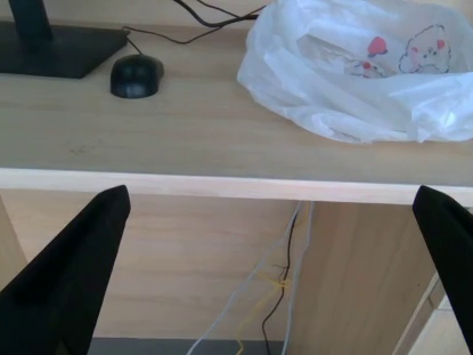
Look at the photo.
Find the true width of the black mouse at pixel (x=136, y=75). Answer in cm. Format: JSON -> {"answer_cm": 5.5}
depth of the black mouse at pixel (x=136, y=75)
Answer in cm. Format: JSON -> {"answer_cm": 39.1}
